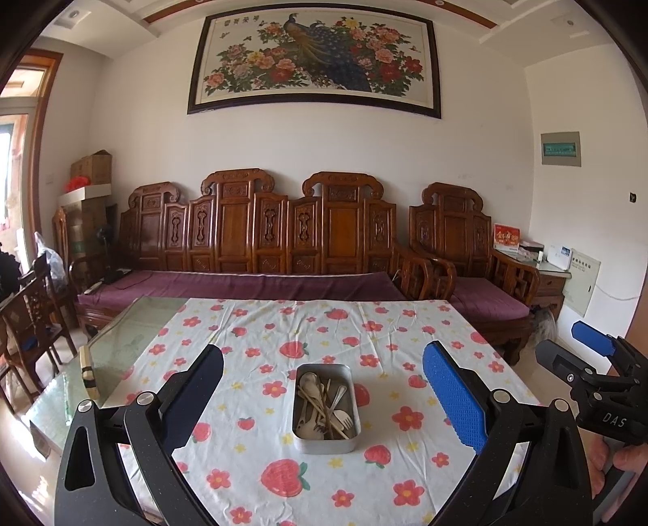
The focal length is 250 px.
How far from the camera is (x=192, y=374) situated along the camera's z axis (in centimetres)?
8.2

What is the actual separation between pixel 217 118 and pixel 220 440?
1787mm

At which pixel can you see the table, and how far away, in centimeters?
[122,344], 58.2 centimeters

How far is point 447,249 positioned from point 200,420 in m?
1.68

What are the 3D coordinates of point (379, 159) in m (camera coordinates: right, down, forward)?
(0.366, -0.765, 1.486)

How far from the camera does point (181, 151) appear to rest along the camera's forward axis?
141.3cm

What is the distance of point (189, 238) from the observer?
151.8 centimetres

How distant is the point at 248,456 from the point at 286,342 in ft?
1.23

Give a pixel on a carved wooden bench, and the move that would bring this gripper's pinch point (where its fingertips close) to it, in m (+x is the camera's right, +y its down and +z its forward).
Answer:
[259, 243], offset (-0.404, -0.238, 1.407)

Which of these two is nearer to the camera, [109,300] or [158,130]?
[109,300]

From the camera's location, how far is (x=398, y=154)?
147.3 cm

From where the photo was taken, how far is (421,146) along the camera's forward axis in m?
1.45

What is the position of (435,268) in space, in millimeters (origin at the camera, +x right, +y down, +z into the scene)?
(579, -34, 1194)

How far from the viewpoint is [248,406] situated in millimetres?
464

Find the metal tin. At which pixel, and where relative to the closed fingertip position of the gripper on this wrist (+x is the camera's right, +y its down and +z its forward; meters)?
(326, 409), offset (0.006, 0.235, 0.322)

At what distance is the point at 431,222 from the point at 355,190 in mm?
563

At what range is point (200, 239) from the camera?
1.52 m

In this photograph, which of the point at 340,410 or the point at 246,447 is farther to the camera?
the point at 340,410

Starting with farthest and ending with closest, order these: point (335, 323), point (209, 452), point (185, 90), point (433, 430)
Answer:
point (185, 90) → point (335, 323) → point (433, 430) → point (209, 452)

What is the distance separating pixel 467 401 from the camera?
0.07m

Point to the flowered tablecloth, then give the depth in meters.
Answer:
[308,336], 0.735 meters
